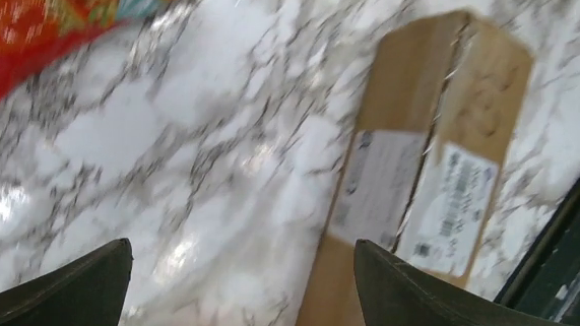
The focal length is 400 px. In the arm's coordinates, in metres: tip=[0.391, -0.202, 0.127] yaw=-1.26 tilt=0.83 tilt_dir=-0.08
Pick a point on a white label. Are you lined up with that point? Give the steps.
White label: pixel (382, 168)
Going straight down, the gripper lands at: (181, 209)
Error right in the image ≈ 0.116 m
Error up in the image ≈ 0.025 m
Image right, in the arm's axes = (cos(yaw), sin(yaw)) = (cos(-1.26), sin(-1.26)) = (0.306, -0.952)
Image up, in the arm's axes = (-sin(yaw), cos(yaw)) = (0.952, 0.306)
Move = error right · image right + error up · image up = 0.116 · (0.306, -0.952) + 0.025 · (0.952, 0.306) = (0.059, -0.103) m
Target = tip + move = (0.391, -0.202) + (0.059, -0.103) = (0.450, -0.305) m
Distance to move = √(0.059² + (-0.103)²) = 0.119 m
Lined up (within 0.02 m)? 0.119 ≥ 0.02, so no
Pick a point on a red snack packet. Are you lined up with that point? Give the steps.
Red snack packet: pixel (9, 10)
Going straight down, the gripper lands at: (181, 209)
Error right in the image ≈ -0.080 m
Error up in the image ≈ 0.096 m
Image right, in the arm's axes = (cos(yaw), sin(yaw)) = (cos(-1.26), sin(-1.26)) = (0.306, -0.952)
Image up, in the arm's axes = (-sin(yaw), cos(yaw)) = (0.952, 0.306)
Move = error right · image right + error up · image up = -0.080 · (0.306, -0.952) + 0.096 · (0.952, 0.306) = (0.067, 0.106) m
Target = tip + move = (0.391, -0.202) + (0.067, 0.106) = (0.458, -0.096) m
Distance to move = √(0.067² + 0.106²) = 0.125 m
Lined up (within 0.02 m)? 0.125 ≥ 0.02, so no
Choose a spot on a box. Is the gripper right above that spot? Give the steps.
Box: pixel (448, 81)
Going straight down, the gripper lands at: (181, 209)
Error right in the image ≈ 0.136 m
Error up in the image ≈ 0.074 m
Image right, in the arm's axes = (cos(yaw), sin(yaw)) = (cos(-1.26), sin(-1.26)) = (0.306, -0.952)
Image up, in the arm's axes = (-sin(yaw), cos(yaw)) = (0.952, 0.306)
Move = error right · image right + error up · image up = 0.136 · (0.306, -0.952) + 0.074 · (0.952, 0.306) = (0.112, -0.107) m
Target = tip + move = (0.391, -0.202) + (0.112, -0.107) = (0.503, -0.309) m
Distance to move = √(0.112² + (-0.107)²) = 0.155 m
Lined up (within 0.02 m)? 0.155 ≥ 0.02, so no
